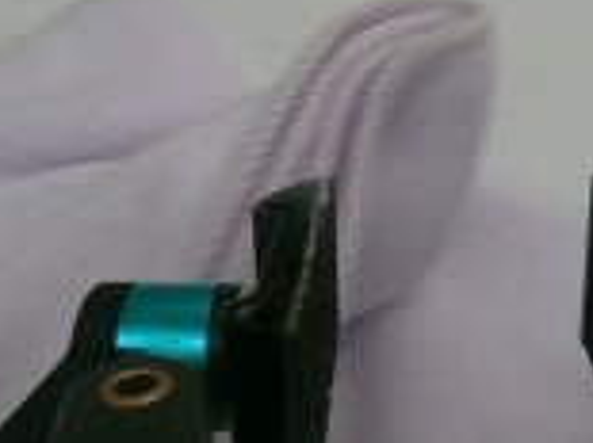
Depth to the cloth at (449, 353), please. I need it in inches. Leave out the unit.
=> 7.1
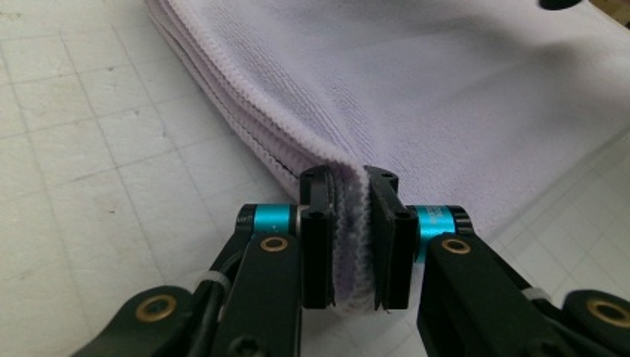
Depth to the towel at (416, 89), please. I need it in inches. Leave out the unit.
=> 7.2
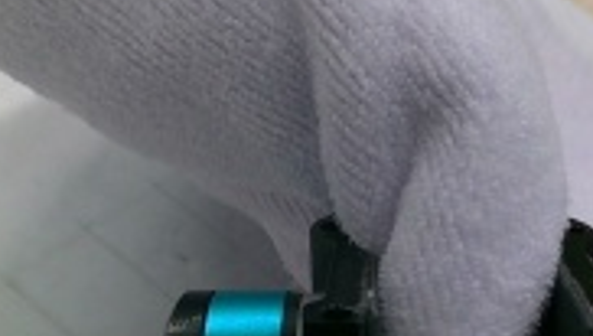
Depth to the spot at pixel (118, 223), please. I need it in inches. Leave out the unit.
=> 6.2
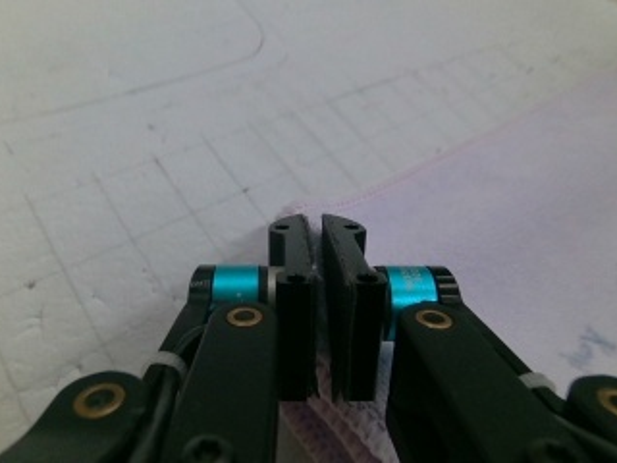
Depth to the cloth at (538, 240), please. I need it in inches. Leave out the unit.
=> 6.7
